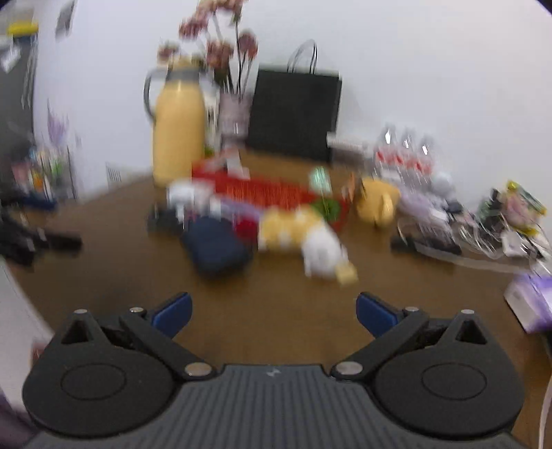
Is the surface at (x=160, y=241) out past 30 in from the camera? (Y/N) N
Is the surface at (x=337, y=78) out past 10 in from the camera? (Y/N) Y
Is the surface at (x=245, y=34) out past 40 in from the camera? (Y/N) N
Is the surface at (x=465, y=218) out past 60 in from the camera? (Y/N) N
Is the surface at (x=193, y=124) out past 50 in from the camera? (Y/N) N
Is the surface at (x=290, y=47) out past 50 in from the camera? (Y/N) N
